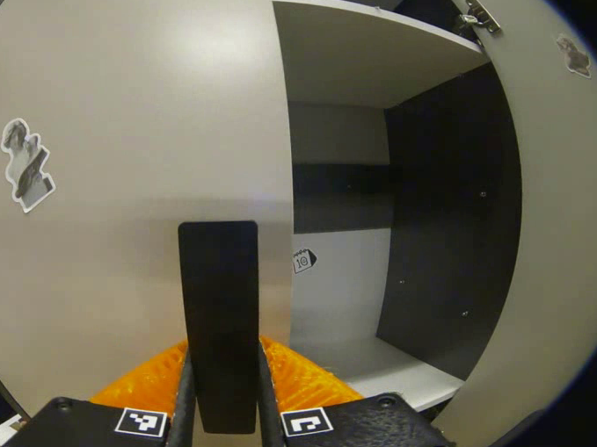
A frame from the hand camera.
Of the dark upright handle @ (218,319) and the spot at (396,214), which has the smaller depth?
The dark upright handle @ (218,319).
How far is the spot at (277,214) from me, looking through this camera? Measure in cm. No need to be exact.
15 cm.
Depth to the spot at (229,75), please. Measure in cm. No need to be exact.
13 cm.
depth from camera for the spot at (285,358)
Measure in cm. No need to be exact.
11 cm.
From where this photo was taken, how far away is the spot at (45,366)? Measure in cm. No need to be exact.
11 cm.
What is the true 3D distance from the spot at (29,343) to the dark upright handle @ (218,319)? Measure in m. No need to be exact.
0.15 m.
